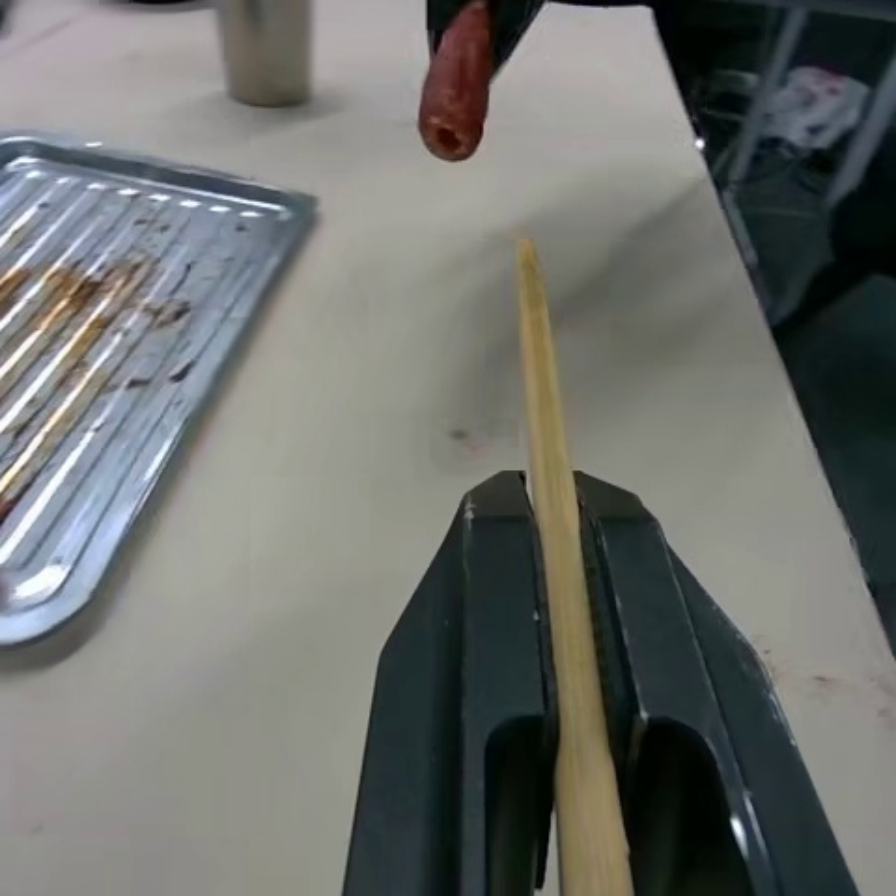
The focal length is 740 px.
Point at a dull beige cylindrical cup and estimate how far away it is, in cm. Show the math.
Position in the image: (262, 32)
Edge pixels: (223, 53), (310, 53)
Apparent size = 310 − 223 = 87 px
Actual size ≈ 4.7 cm
Distance = focal length × actual size / apparent size = 740 × 4.7 / 87 = 40.0 cm
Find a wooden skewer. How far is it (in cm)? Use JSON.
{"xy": [594, 867], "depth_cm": 5.6}
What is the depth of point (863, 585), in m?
0.20
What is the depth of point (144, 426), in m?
0.21
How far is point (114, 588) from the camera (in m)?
0.17
